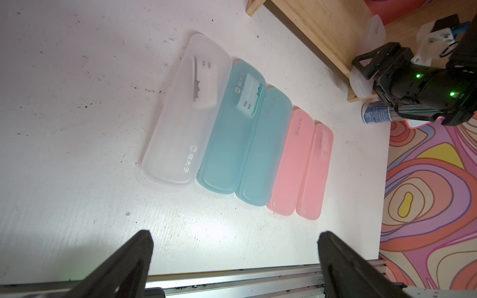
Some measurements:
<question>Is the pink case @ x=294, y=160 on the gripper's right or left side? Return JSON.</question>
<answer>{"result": "right"}</answer>
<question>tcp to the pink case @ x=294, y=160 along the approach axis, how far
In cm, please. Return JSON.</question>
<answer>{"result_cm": 25.5}</answer>
